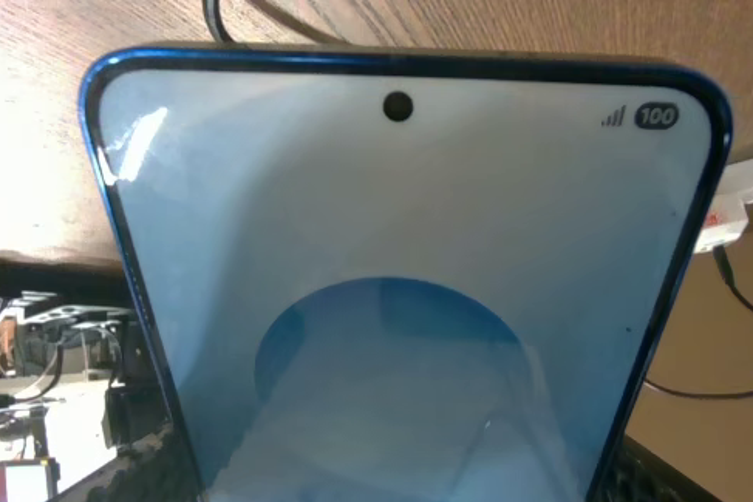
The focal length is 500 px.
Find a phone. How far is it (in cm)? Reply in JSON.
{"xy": [408, 218], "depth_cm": 6.3}
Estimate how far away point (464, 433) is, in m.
0.083
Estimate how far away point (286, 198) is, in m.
0.062
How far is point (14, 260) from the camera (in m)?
0.353
